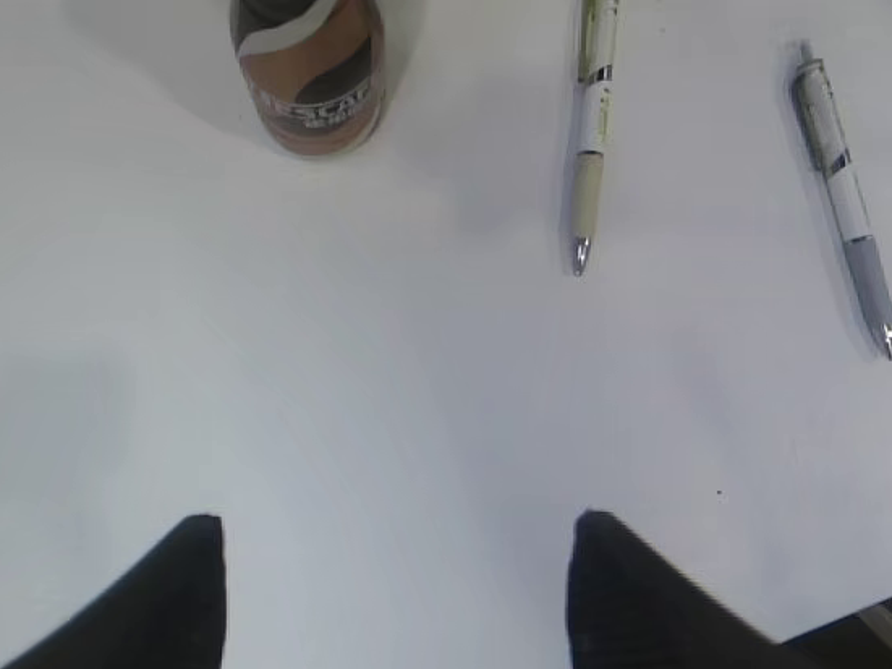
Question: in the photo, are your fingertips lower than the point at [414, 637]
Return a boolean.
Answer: False

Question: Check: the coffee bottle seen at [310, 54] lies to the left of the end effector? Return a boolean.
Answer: True

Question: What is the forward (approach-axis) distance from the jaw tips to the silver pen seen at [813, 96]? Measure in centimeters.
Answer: 28.6

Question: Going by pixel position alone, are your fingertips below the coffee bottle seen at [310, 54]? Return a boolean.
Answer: True

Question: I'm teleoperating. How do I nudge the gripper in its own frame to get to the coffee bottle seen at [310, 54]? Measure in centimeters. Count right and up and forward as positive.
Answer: [-2.8, 7.3, 19.0]

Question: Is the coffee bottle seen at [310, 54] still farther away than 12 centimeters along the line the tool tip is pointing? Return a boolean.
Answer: True

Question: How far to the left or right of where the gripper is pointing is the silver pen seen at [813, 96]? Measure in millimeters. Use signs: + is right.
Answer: 193

